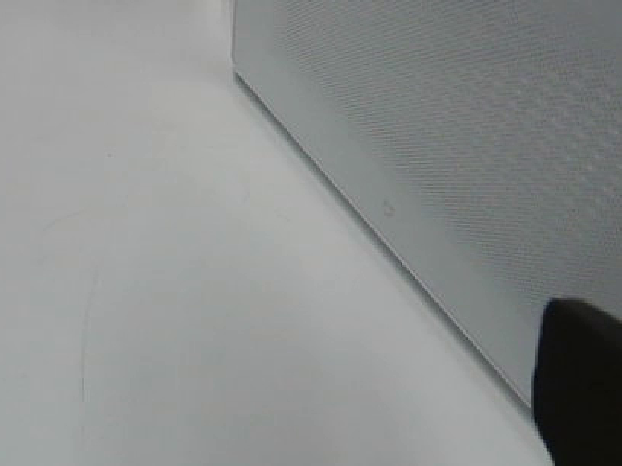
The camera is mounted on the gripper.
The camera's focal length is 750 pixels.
Query: What's the depth to pixel (x=176, y=163)? Round it.
Result: About 48 centimetres
Query: Depth reading at pixel (x=110, y=66)? Round it.
Result: About 53 centimetres
Query: What's the distance from my viewpoint to pixel (x=188, y=428)? Round it.
Result: About 37 centimetres
Query: Pixel (x=549, y=8) or pixel (x=436, y=290), which one's closer?
Result: Pixel (x=549, y=8)
